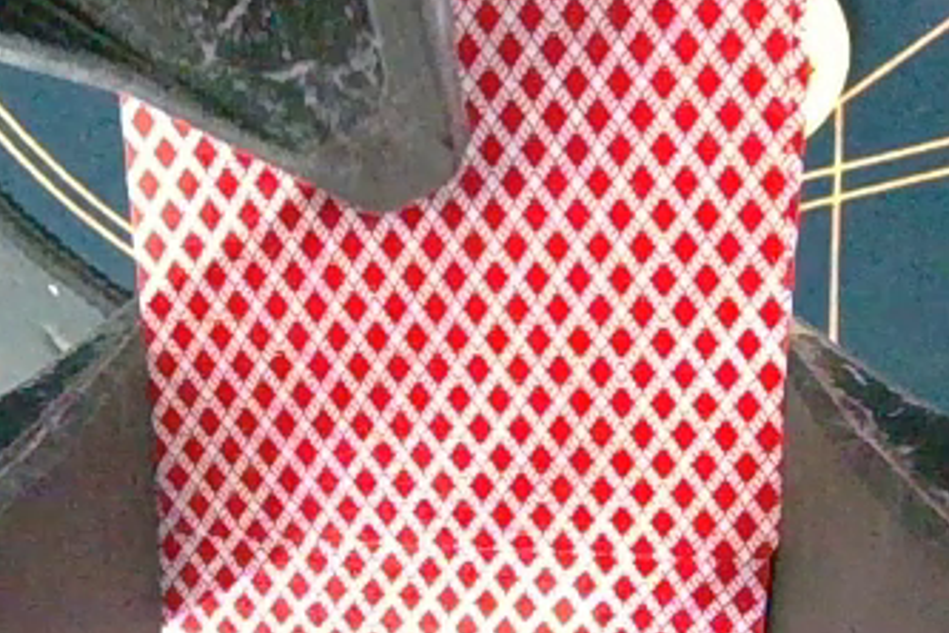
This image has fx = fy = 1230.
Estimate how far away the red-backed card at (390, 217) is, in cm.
11.7
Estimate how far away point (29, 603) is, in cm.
8.9
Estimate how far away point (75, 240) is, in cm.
31.3
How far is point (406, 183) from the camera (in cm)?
10.8
